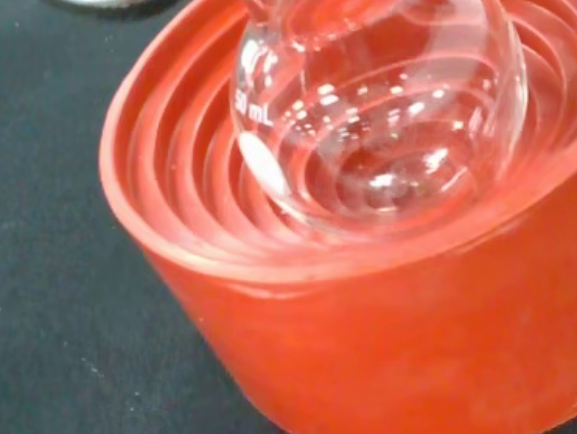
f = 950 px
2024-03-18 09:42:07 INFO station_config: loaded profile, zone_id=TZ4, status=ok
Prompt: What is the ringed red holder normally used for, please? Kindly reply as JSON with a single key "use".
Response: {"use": "holding round-bottomed vessels upright"}

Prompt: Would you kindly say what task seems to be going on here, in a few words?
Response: Placing or lifting a glass flask

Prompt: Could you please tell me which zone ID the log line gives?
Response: The zone ID is TZ4

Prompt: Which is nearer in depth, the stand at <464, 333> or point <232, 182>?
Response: stand at <464, 333>

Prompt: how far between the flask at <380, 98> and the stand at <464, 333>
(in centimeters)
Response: 3.9

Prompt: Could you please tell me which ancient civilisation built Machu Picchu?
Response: Machu Picchu was built by the Inca civilisation.

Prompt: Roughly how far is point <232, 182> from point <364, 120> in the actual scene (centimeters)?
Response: 3.0

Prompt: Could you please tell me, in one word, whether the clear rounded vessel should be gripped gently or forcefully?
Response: Gently

